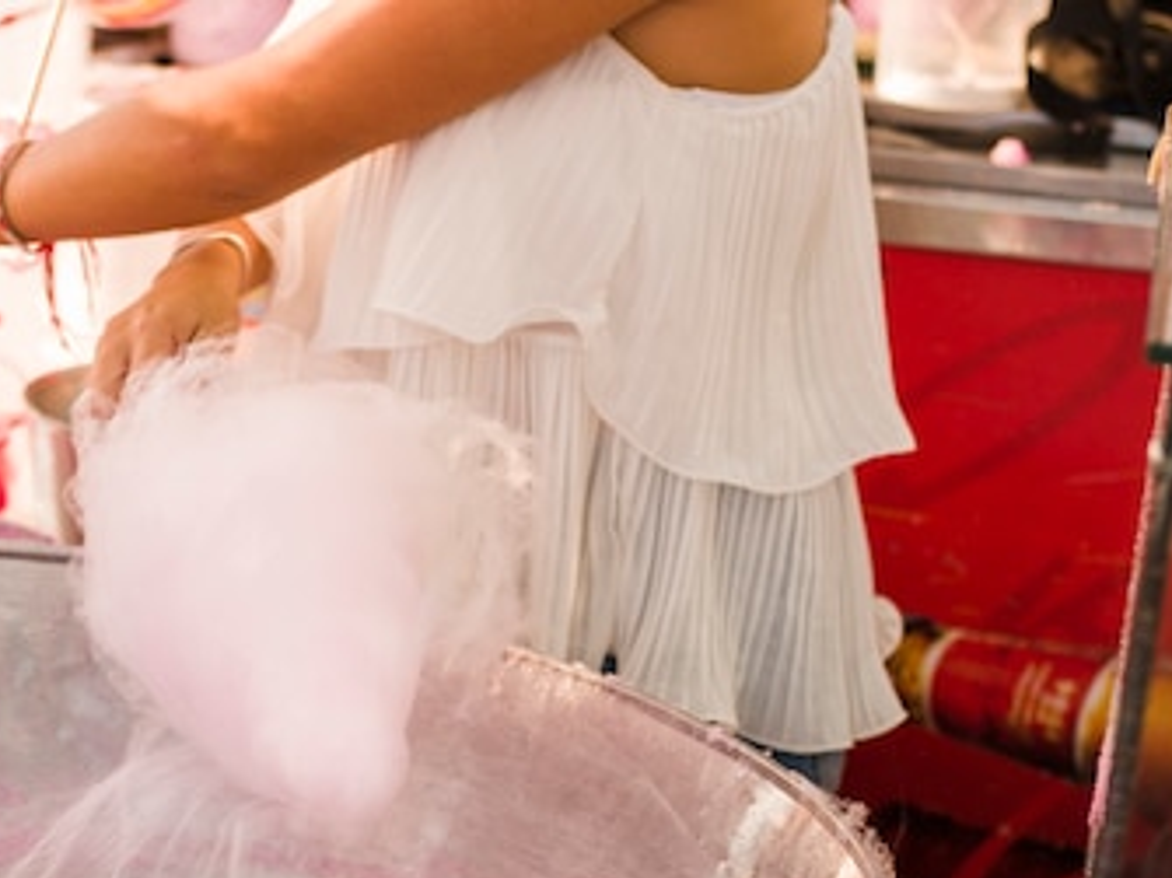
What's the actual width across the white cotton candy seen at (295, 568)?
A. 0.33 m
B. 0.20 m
B.
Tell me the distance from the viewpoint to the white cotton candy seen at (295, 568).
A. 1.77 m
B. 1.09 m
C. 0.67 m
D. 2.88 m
A.
